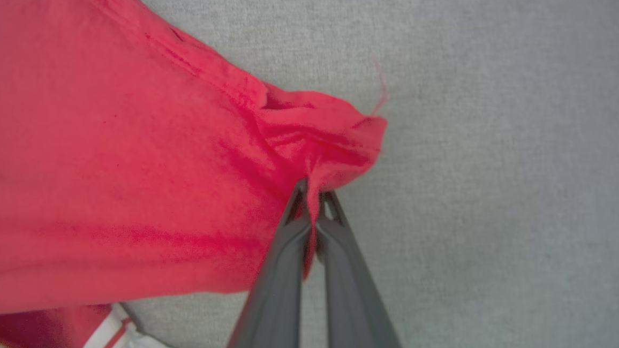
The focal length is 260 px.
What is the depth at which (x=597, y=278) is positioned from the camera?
0.489 ft

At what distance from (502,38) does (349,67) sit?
0.097m

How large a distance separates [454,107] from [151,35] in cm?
18.9

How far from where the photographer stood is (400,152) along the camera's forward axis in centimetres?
15.2

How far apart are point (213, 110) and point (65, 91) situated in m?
0.096

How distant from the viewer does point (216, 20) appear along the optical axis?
6.20 inches

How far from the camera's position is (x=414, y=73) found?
15.4cm

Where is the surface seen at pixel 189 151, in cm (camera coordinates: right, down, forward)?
(-7.1, -1.3, 15.4)

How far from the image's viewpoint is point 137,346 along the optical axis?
0.146 metres

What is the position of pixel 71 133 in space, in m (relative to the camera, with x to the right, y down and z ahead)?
(-0.146, -0.025, 0.155)

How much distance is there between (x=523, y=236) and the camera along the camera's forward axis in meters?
0.150

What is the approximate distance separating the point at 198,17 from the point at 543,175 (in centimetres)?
23.1

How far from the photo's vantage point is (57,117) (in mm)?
155

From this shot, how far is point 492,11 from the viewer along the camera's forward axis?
15.6cm

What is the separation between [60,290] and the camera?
14.3cm

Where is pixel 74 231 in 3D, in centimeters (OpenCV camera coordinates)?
(-14.0, 3.4, 15.1)

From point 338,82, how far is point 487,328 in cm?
17.0

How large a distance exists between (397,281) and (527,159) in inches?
4.20
